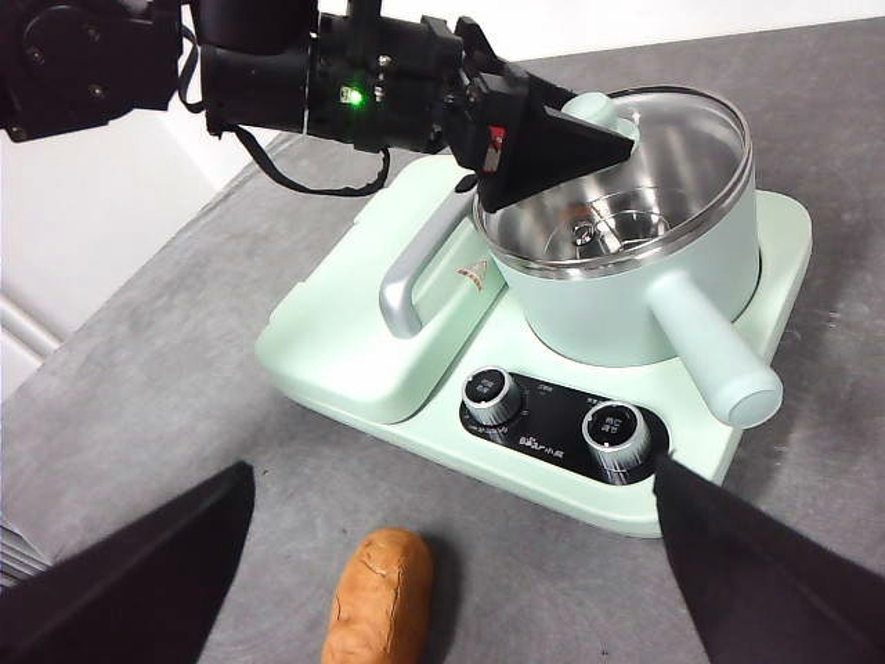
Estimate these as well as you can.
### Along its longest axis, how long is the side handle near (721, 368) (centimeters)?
8.6 cm

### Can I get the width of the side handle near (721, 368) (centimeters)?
2.9 cm

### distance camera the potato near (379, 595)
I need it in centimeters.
35.3 cm

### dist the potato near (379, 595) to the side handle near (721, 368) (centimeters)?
22.1 cm

